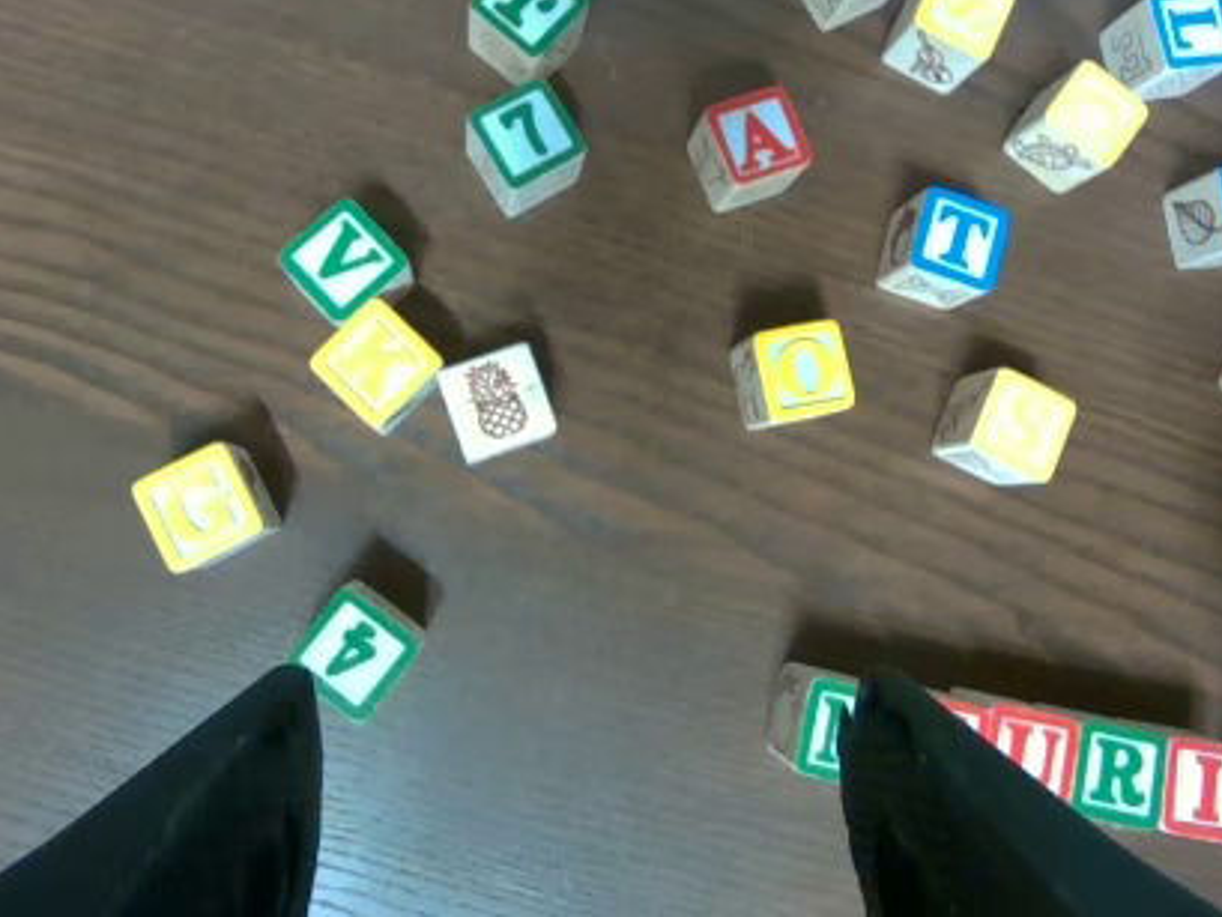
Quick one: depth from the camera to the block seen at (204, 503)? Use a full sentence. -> Seen from the camera, the block seen at (204, 503) lies at a depth of 28.9 cm.
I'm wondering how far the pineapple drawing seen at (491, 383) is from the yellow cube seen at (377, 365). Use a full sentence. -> The vector from the yellow cube seen at (377, 365) to the pineapple drawing seen at (491, 383) has a length of 3.5 cm.
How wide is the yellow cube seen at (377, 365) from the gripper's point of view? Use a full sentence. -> The yellow cube seen at (377, 365) is approximately 3.3 cm in width.
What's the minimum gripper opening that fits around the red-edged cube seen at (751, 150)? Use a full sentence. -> To fit around the red-edged cube seen at (751, 150), the fingers should spread 3.7 cm.
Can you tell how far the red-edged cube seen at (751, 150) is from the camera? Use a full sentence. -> The depth of the red-edged cube seen at (751, 150) is 32.3 cm.
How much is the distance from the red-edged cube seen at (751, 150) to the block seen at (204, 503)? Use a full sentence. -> Taking depth into account, the red-edged cube seen at (751, 150) and the block seen at (204, 503) are 20.6 cm apart.
